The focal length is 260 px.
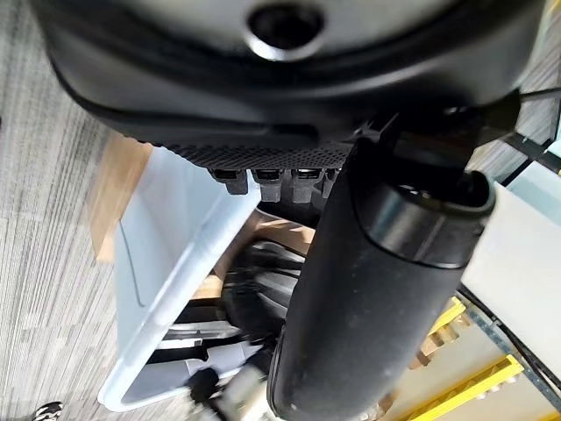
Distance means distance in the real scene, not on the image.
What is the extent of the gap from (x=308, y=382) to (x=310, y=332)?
20 mm

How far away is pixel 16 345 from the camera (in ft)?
2.494

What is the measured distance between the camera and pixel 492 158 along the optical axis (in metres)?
1.439

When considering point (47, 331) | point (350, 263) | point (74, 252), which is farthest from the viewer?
point (47, 331)

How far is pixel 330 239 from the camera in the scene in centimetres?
6.3

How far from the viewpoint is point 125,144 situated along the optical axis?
1.720 feet

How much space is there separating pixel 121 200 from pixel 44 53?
0.264m

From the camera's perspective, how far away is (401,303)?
0.062 meters

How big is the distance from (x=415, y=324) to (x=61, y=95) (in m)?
0.606

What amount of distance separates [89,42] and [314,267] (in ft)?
0.202

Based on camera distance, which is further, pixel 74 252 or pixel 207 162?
pixel 74 252

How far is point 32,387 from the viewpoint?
0.925m

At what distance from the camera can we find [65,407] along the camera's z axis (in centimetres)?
111.9

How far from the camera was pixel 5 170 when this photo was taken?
0.470 metres

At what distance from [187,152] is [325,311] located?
0.059m

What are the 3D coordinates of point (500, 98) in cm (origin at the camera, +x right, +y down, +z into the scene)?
(3.7, -2.2, 4.8)

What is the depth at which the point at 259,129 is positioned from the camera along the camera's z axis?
55 mm

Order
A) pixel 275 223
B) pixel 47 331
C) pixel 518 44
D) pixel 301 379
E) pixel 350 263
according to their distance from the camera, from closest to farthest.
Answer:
pixel 518 44
pixel 350 263
pixel 301 379
pixel 275 223
pixel 47 331

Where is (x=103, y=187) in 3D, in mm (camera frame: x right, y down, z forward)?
(-412, -74, 576)

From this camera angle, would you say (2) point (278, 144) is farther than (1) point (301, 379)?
No

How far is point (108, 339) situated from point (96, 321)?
0.449 ft

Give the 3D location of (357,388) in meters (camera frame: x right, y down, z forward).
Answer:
(0.019, 0.049, 0.078)
